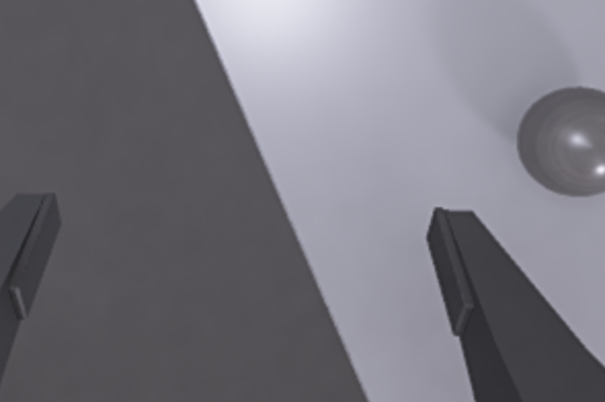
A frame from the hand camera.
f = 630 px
My fingers vs the ball: how far apart, left to right? Reply in plain English.
The lateral move that lines the hand up with the ball is 15.5 cm right.
how far r the fingers from the point at <482, 158>
Reply in plain English.
The Euclidean distance from the gripper fingertips to the point at <482, 158> is 26.4 cm.
Along the approach vector, what's the offset from the TCP to the ball? Reply in plain English.
Only counting the approach direction, the ball is forward of the fingertip plane by 14.1 cm.
